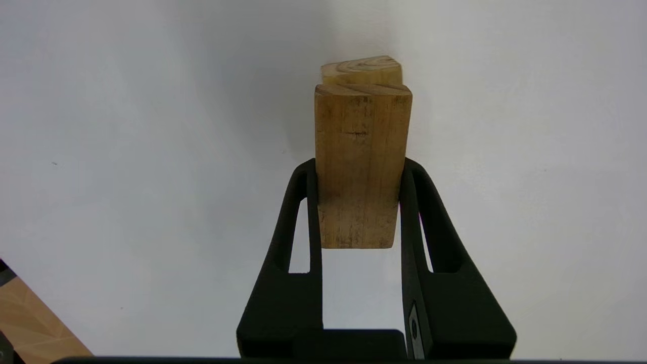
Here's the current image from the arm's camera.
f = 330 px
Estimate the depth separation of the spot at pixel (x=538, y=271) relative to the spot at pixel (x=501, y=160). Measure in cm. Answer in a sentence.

Measured from the camera, the spot at pixel (x=538, y=271) sits behind the spot at pixel (x=501, y=160) by 4.3 centimetres.

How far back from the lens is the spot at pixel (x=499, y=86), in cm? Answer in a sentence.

The spot at pixel (x=499, y=86) has a depth from the camera of 19.7 centimetres.

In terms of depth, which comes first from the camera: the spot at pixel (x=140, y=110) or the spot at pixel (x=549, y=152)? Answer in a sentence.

Of the spot at pixel (x=140, y=110) and the spot at pixel (x=549, y=152), the one in front from the camera's view is the spot at pixel (x=140, y=110).

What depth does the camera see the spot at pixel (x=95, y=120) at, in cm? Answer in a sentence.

From the viewpoint of this photo, the spot at pixel (x=95, y=120) is 18.8 centimetres away.

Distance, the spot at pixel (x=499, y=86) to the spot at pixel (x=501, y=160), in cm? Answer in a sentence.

The real-world distance between the spot at pixel (x=499, y=86) and the spot at pixel (x=501, y=160) is approximately 5.0 centimetres.

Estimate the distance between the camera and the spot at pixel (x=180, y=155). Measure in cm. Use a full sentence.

The distance between the camera and the spot at pixel (x=180, y=155) comes out to 20.1 centimetres.

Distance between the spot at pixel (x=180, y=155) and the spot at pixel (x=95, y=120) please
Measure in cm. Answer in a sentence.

In the real scene, the spot at pixel (x=180, y=155) and the spot at pixel (x=95, y=120) are separated by 5.0 centimetres, point to point.

